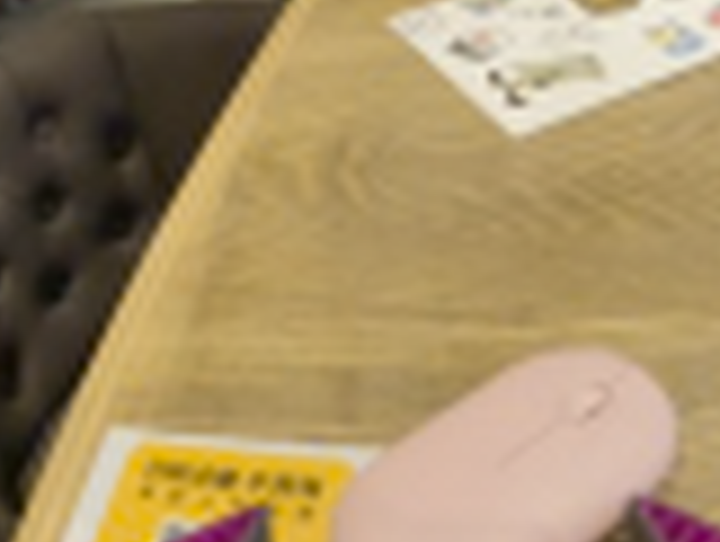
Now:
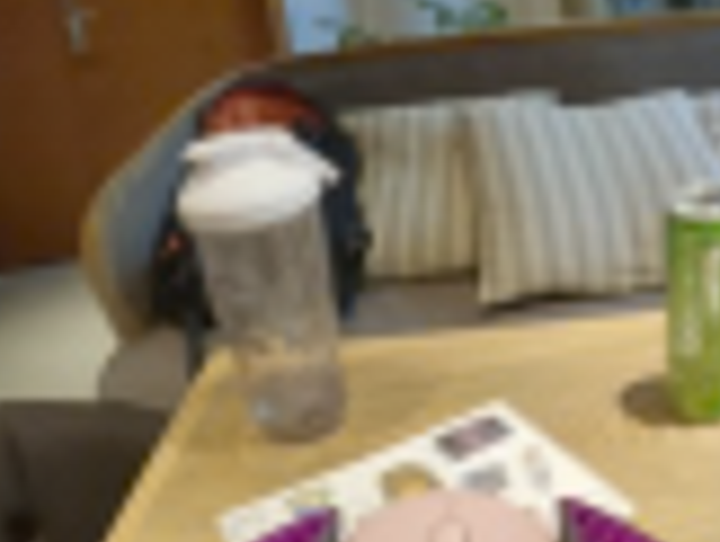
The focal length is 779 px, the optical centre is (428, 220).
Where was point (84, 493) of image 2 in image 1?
[191, 89]
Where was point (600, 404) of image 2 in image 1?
out of view
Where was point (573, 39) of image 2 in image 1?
out of view
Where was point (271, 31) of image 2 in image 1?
out of view
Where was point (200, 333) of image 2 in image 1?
out of view
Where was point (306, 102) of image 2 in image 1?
out of view
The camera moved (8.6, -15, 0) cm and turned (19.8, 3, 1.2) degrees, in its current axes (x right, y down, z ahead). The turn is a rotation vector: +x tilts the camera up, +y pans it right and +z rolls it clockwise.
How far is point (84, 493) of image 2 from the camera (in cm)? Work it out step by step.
Match in image 1: (191, 89)
Lens distortion: too large to triangulate
Depth by eye ≈ 70.1 cm
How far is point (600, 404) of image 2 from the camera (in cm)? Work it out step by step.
Match in image 1: out of view, so can't triangulate
Depth by eye ≈ 53.2 cm
